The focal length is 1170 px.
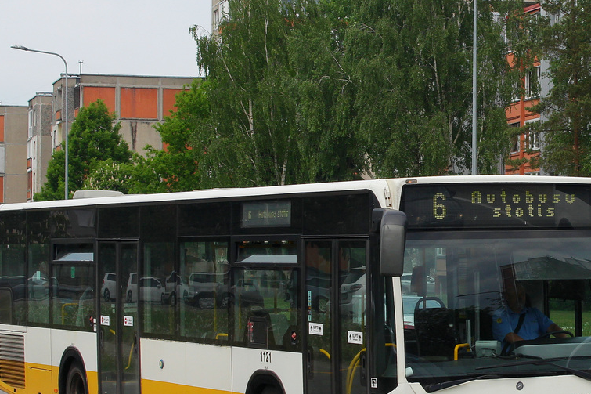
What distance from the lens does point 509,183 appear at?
9.35m

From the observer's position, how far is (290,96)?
48688 millimetres

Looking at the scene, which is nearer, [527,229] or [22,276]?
[527,229]

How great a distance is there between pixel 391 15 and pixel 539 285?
121 feet

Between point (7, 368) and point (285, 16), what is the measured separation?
4059 centimetres

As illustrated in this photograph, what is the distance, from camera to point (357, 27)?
150 feet

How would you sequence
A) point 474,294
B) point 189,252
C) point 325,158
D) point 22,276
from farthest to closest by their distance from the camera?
point 325,158
point 22,276
point 189,252
point 474,294

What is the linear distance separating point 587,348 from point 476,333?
41.0 inches

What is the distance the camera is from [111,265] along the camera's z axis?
13.2 metres

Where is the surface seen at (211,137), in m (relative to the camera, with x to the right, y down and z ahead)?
(-3.79, -2.69, 53.38)

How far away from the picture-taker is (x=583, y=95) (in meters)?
57.4

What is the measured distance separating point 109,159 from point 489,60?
3515cm

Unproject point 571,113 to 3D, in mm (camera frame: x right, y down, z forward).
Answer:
(13380, -4062, 56307)

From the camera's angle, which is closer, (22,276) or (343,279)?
(343,279)

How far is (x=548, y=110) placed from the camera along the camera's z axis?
6021 centimetres

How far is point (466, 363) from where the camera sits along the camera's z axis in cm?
887

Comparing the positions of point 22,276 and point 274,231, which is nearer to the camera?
point 274,231

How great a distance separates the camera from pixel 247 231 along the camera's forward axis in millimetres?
10790

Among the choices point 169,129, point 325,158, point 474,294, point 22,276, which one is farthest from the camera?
point 169,129

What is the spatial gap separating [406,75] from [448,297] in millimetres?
36488

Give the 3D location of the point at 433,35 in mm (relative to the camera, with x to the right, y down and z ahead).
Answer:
(5193, -6078, 44091)

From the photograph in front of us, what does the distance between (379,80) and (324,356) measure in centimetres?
3568

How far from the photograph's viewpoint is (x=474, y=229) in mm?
9125
